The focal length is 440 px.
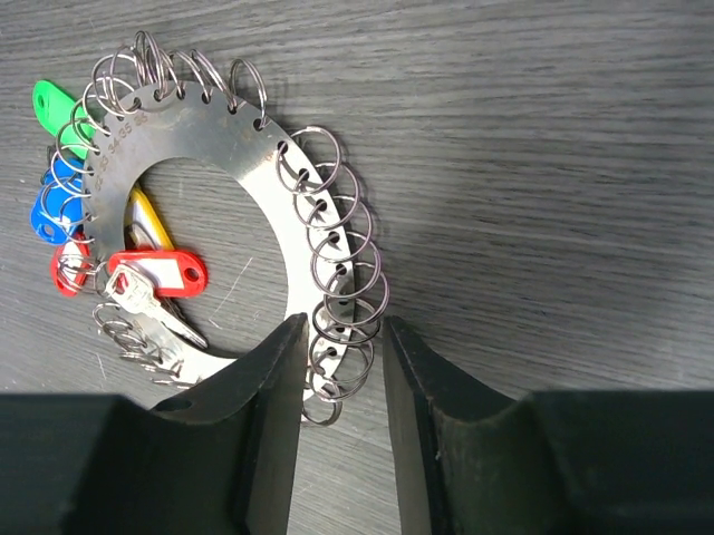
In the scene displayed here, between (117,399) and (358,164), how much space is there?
0.115 m

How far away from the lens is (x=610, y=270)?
11.4 centimetres

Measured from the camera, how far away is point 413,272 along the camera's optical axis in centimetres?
14.1

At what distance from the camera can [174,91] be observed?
15.7 centimetres

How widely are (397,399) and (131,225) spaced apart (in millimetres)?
158

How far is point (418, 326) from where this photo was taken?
14.6 cm

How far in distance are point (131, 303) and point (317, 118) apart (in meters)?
0.123

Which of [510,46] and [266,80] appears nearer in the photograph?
[510,46]

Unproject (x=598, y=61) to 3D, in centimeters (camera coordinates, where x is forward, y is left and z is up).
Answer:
(10.2, -5.8, 4.9)

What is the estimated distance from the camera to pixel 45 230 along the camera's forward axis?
0.712 feet

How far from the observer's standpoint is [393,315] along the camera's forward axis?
144mm

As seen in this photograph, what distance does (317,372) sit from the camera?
0.550ft

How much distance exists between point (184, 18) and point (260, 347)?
0.122 meters

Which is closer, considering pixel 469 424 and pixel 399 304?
pixel 469 424

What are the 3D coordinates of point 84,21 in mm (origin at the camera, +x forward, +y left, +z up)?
(177, 109, 102)

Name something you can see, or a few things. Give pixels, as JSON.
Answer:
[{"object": "keyring", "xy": [262, 151]}]

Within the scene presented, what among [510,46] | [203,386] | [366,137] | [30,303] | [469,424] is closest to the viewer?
[469,424]

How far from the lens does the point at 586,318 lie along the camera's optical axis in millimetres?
121
